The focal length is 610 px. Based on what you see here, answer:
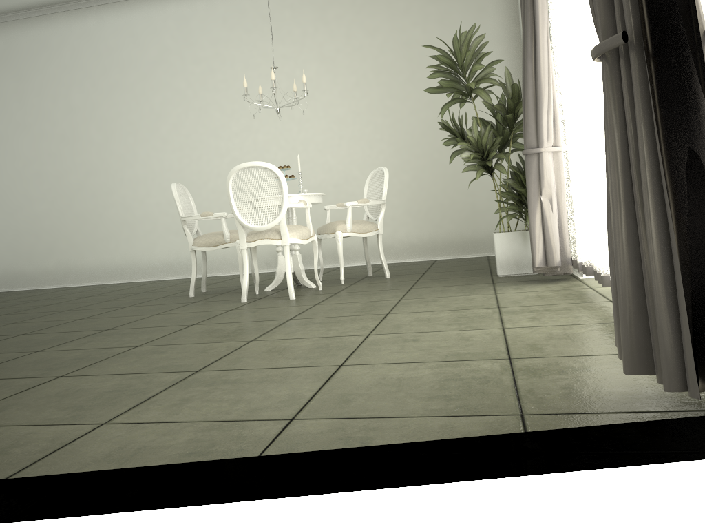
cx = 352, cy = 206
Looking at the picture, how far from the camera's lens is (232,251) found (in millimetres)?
8088

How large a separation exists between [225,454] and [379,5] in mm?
7049

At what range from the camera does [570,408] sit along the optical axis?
61.9 inches

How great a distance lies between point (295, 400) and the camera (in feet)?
6.13

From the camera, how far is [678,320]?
1.52 metres

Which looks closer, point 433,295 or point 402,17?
point 433,295

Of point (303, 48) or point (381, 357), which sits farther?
point (303, 48)

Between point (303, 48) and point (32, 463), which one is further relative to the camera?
point (303, 48)

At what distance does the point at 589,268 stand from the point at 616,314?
2.05 metres

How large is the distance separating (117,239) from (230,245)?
3725mm

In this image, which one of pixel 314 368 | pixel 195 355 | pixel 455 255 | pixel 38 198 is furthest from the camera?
pixel 38 198

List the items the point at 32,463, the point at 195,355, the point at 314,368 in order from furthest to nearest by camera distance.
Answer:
1. the point at 195,355
2. the point at 314,368
3. the point at 32,463

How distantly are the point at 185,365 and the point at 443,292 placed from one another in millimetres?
2152

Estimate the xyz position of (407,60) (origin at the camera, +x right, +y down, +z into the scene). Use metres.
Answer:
(0.69, -1.84, 7.65)

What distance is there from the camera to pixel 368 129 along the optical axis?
773 cm

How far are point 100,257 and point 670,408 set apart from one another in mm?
8198

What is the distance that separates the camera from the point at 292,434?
156 centimetres

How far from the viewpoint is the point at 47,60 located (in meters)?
8.70

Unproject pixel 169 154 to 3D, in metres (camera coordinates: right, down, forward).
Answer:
(-2.50, -0.71, 8.29)

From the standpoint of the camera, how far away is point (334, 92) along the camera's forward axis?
7.83 m

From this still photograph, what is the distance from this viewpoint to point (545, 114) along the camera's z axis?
13.4ft

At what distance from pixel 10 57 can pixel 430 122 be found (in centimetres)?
616

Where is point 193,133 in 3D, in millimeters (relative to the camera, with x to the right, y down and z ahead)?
(-2146, -997, 8221)
